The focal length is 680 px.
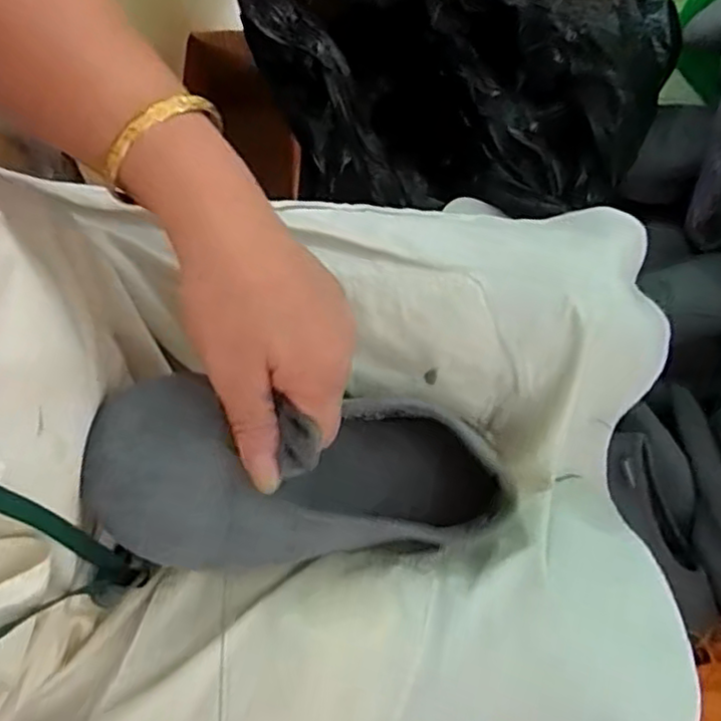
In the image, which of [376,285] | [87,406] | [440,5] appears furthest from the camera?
[440,5]

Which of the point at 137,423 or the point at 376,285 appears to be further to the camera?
the point at 376,285

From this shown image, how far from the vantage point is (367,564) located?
37.0 cm

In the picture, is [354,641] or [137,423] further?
[354,641]

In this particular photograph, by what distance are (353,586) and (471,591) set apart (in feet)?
0.21

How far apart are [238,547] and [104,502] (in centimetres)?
6.7

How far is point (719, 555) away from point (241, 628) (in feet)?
1.67

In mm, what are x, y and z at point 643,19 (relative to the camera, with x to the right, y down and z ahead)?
(293, -353, 702)

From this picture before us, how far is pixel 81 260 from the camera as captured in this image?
349 millimetres

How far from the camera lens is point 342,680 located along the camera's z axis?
0.34 meters

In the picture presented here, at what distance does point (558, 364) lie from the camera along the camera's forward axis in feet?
1.28

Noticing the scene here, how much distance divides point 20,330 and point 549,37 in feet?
1.98

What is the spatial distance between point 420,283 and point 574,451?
171mm

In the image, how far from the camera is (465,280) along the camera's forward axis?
0.38m

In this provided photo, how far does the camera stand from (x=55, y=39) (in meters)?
0.27

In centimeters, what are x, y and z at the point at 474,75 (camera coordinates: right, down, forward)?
(11.4, -28.5, 67.9)

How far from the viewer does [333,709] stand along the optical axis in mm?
339

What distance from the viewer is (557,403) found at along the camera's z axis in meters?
0.40

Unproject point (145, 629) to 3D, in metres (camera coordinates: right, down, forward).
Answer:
(-0.113, 0.140, 0.354)

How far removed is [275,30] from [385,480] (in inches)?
14.12

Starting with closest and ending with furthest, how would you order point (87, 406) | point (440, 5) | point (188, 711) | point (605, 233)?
point (87, 406) → point (188, 711) → point (605, 233) → point (440, 5)

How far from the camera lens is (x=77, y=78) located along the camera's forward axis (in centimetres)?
28.0

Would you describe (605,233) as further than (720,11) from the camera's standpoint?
No
